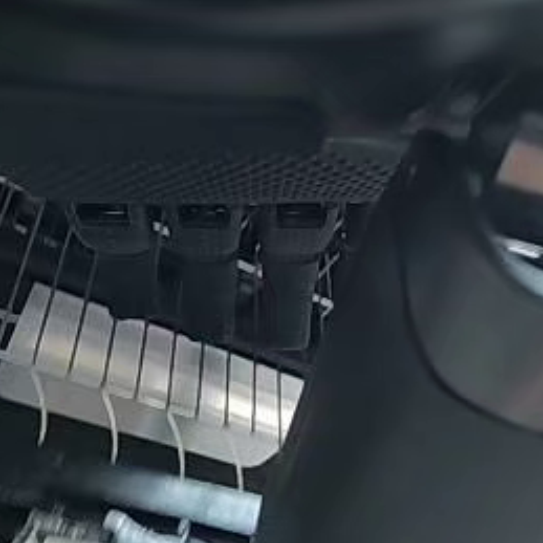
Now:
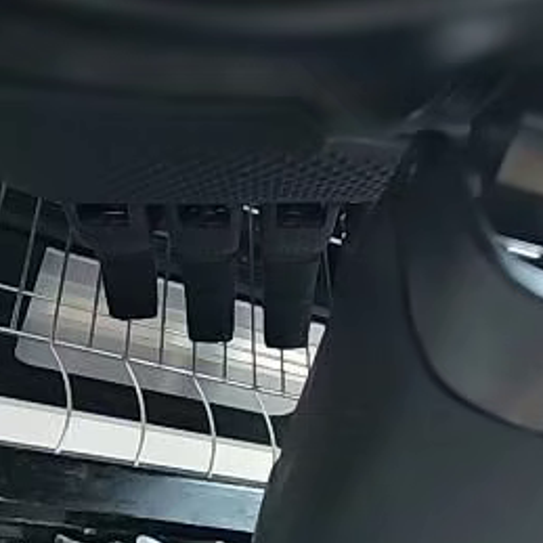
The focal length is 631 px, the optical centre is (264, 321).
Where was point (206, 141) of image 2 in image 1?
on the gripper
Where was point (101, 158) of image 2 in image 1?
on the gripper
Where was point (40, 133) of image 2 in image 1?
on the gripper
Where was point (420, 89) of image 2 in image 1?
on the gripper
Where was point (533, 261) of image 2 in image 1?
on the gripper
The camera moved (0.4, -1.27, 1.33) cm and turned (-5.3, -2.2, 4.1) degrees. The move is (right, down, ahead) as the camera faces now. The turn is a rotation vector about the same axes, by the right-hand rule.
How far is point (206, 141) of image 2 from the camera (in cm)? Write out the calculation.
In image 1: it moves with the camera, so can't triangulate
Depth: about 6.3 cm
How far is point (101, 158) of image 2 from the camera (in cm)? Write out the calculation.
In image 1: it moves with the camera, so can't triangulate
Depth: about 6.8 cm
